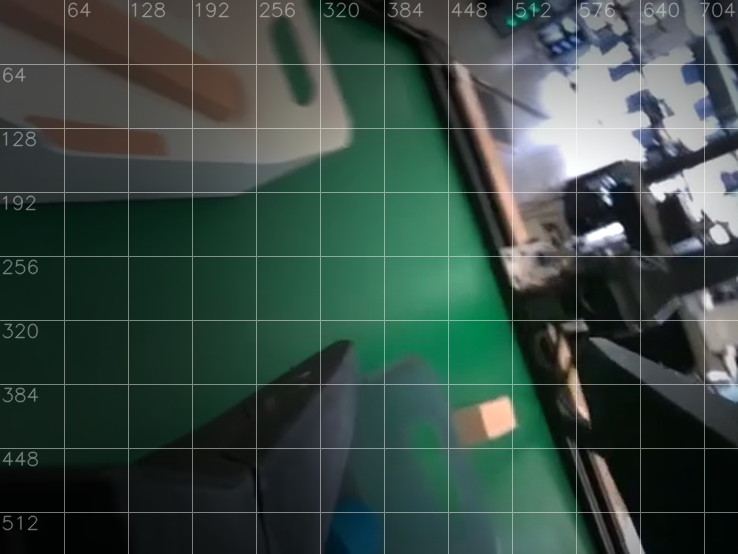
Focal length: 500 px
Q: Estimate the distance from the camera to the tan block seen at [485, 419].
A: 16.0 inches
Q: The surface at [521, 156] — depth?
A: 136.5 inches
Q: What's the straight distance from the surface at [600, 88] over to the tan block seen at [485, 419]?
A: 190.5 inches
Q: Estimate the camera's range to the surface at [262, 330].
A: 11.9 inches
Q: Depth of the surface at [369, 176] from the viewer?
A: 17.7 inches
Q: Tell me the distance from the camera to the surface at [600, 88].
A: 172.7 inches
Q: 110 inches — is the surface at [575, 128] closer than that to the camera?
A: no
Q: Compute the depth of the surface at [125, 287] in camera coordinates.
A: 9.8 inches
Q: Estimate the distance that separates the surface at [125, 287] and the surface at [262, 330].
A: 3.1 inches
